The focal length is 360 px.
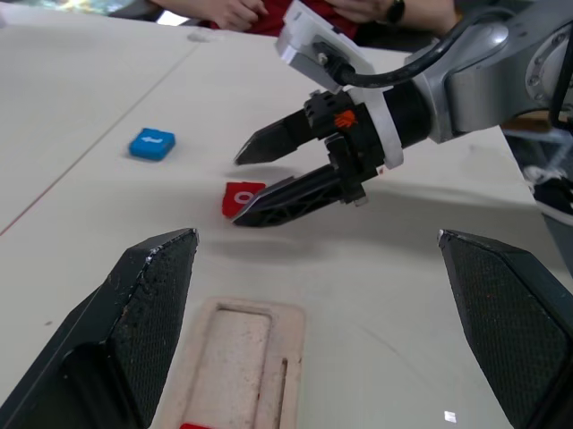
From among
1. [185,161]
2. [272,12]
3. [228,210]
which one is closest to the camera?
[228,210]

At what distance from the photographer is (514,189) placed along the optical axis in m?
0.311

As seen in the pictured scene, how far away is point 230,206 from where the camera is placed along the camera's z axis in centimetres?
26.0

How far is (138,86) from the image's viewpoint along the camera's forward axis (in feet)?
1.272

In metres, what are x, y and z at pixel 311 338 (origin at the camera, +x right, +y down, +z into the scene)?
(0.013, 0.068, 0.196)

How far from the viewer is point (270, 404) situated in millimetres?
168

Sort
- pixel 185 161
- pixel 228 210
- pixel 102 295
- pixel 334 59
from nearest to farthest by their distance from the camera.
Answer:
pixel 102 295
pixel 334 59
pixel 228 210
pixel 185 161

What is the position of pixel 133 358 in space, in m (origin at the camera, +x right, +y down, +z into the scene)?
(-0.028, 0.026, 0.063)

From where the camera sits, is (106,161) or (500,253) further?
(106,161)

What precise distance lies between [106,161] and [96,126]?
0.186 ft

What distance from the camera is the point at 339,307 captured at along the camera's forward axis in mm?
211

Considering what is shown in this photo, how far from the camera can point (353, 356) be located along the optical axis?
191 mm

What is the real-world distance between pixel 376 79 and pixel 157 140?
0.658ft

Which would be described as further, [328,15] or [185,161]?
[328,15]

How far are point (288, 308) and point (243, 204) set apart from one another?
0.089 metres

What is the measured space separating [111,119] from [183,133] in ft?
0.240

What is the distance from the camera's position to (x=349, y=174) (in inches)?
8.38

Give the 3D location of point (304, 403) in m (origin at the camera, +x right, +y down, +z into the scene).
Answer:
(0.009, 0.091, 0.171)

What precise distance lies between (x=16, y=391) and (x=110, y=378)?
1.3cm

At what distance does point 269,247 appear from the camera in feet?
0.780

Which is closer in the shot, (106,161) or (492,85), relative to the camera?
(492,85)

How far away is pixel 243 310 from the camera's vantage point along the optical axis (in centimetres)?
20.4

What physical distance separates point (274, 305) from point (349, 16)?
30.65 inches
